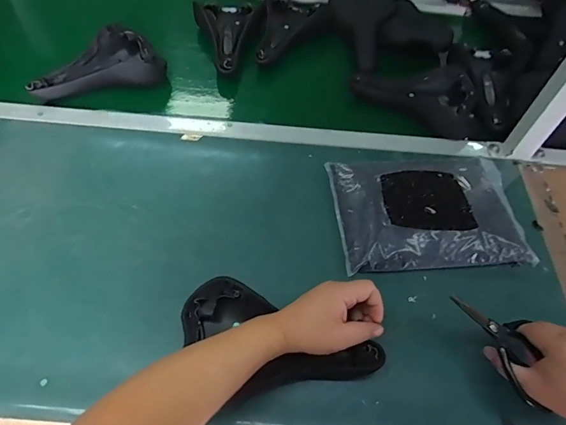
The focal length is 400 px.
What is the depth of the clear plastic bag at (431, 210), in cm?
66.8
